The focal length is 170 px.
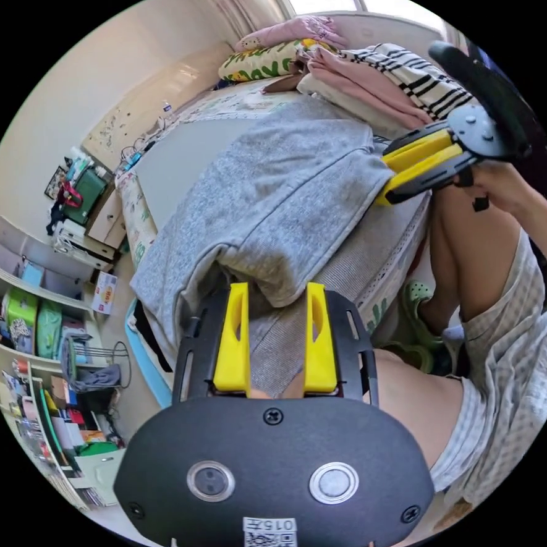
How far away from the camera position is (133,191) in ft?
2.26

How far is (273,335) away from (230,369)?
0.403 feet

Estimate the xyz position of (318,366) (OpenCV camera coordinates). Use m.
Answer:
(0.018, 0.039, 0.064)

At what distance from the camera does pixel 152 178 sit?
1.883 ft

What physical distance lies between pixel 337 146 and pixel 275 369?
1.036ft

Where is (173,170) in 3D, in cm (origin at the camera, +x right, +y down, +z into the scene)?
(-35.8, -36.8, 49.6)

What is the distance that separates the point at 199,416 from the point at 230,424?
0.036ft

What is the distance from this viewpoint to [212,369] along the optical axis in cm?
6.3

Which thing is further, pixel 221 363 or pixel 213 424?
pixel 221 363

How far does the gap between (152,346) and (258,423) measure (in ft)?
2.47

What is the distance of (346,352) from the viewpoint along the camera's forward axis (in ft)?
0.22

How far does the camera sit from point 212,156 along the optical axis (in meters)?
0.41

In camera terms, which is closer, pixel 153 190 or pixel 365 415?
pixel 365 415

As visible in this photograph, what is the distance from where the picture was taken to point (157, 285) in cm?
27.2

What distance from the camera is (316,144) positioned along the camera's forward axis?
222mm

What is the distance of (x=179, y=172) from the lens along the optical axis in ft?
1.51

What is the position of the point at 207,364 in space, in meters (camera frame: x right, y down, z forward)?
(-0.028, 0.038, 0.064)

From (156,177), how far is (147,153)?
76.3 centimetres

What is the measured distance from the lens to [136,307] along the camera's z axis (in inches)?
24.94

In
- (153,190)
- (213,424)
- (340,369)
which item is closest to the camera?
(213,424)

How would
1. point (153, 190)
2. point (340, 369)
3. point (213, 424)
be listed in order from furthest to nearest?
1. point (153, 190)
2. point (340, 369)
3. point (213, 424)
